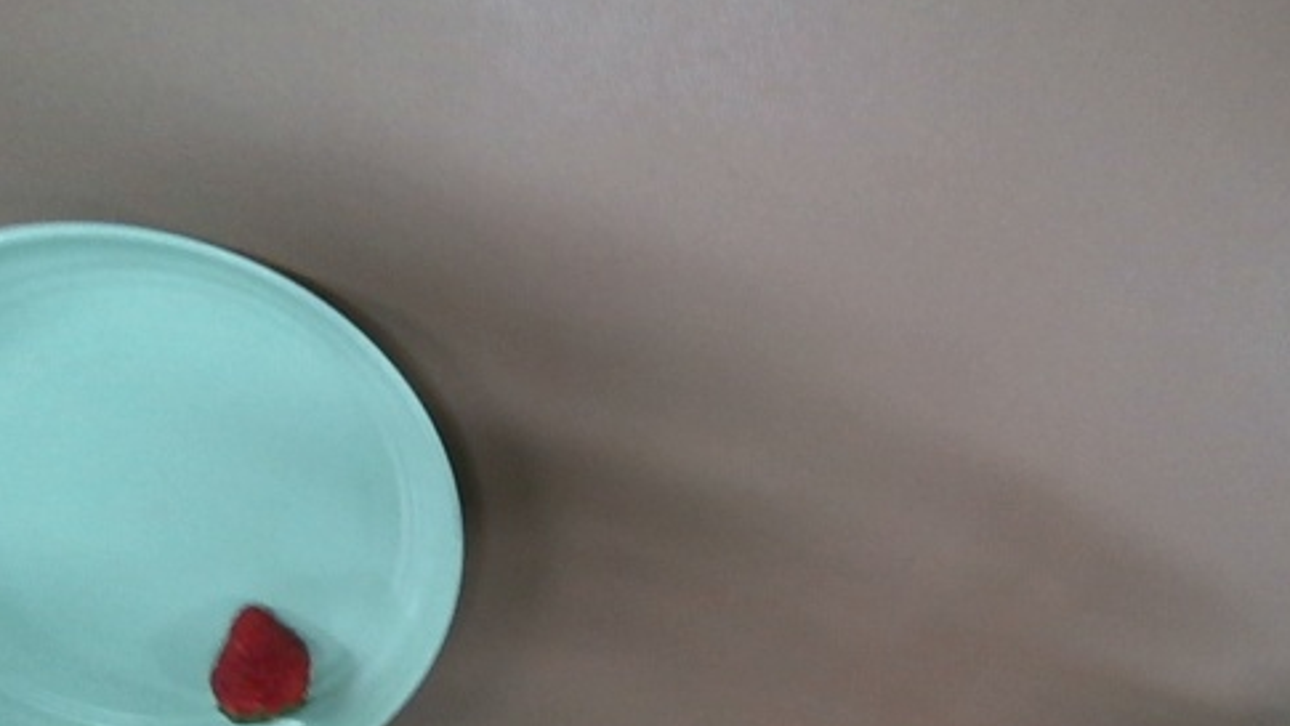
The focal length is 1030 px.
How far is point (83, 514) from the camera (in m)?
0.33
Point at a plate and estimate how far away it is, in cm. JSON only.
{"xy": [139, 440], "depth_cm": 32.8}
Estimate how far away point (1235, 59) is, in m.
0.36
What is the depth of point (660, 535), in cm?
37.5
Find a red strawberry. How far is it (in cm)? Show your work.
Location: (261, 668)
Endpoints: (244, 721), (284, 625)
Apparent size = √((284 - 244)² + (721 - 625)²) = 104 px
Physical size ≈ 3.2 cm
Distance = focal length · physical size / apparent size = 1030 · 3.2 / 104 = 31.7 cm
